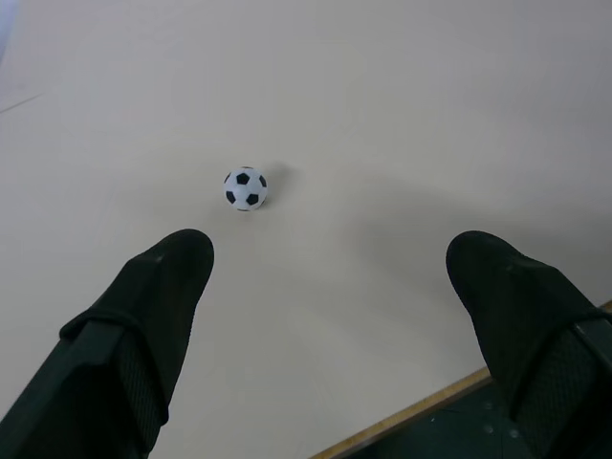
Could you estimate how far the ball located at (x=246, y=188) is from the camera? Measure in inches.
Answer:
7.8 in
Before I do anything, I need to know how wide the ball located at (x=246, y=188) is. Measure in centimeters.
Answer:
2.3 cm
